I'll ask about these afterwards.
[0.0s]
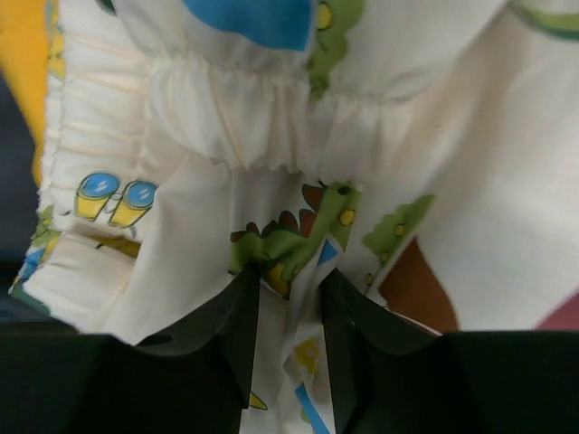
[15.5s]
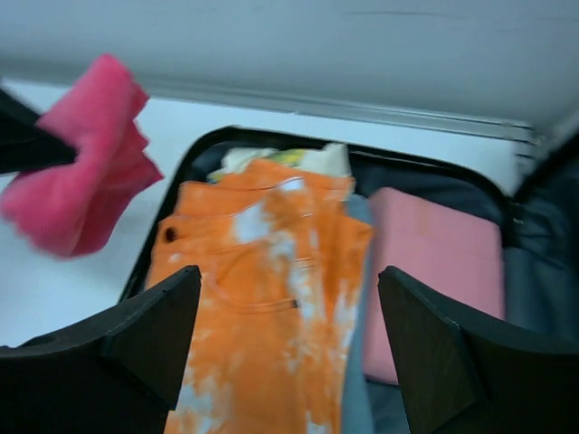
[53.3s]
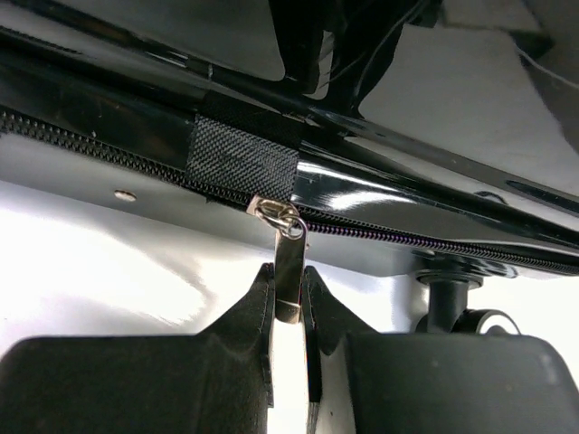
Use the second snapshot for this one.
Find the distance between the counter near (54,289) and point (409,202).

515 mm

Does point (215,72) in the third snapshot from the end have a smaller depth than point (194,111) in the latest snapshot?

yep

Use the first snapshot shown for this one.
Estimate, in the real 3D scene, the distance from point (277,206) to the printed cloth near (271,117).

30 mm

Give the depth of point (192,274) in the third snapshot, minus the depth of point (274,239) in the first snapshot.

91 mm

